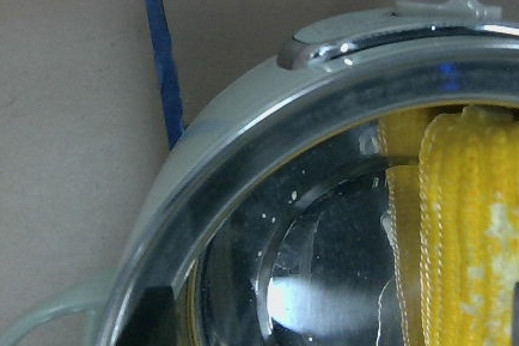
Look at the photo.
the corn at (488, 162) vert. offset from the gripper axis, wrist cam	up: 3.1 cm
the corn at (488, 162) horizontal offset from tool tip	right: 5.5 cm
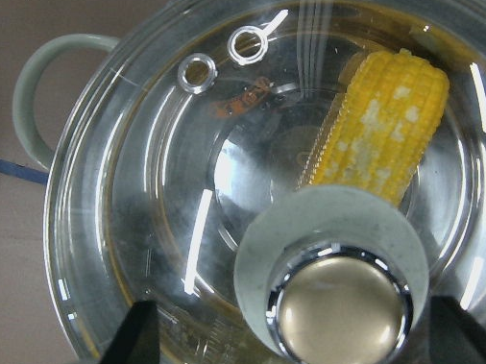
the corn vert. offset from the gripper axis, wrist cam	up: 4.9 cm
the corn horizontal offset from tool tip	right: 4.4 cm
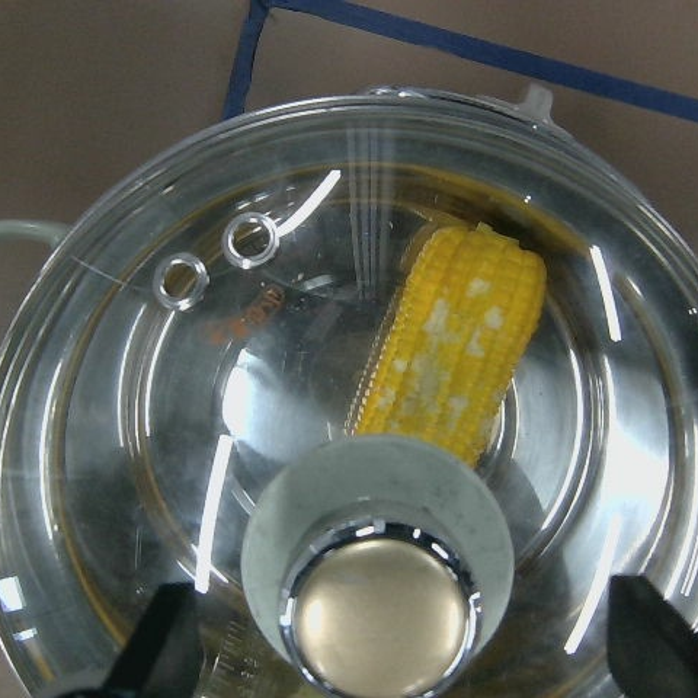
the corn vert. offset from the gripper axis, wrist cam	up: 6.4 cm
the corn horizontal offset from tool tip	right: 3.0 cm
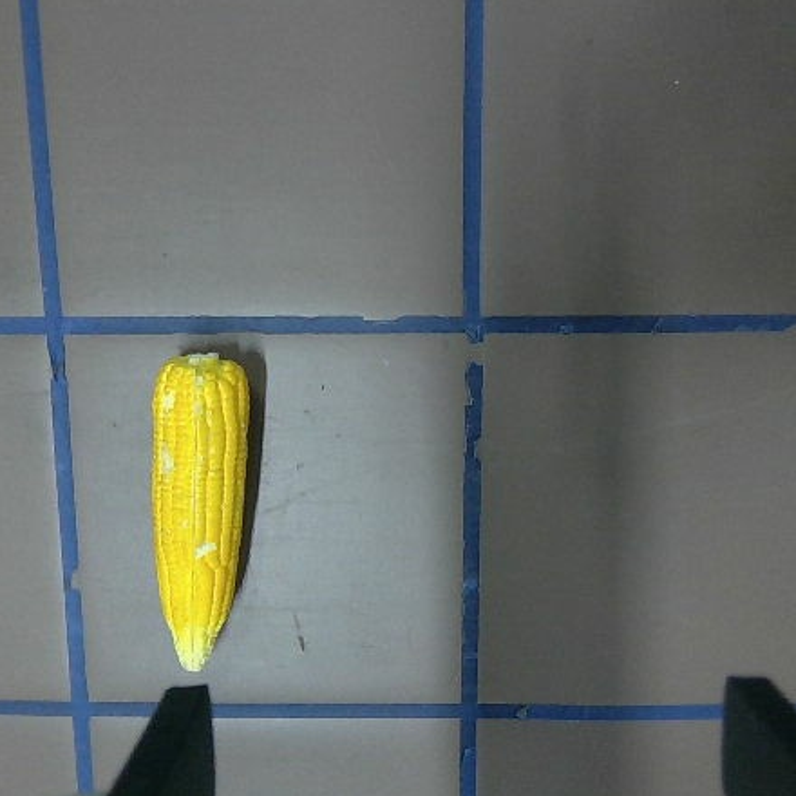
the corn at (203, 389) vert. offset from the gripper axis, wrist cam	up: 3.2 cm
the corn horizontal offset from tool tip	left: 11.5 cm
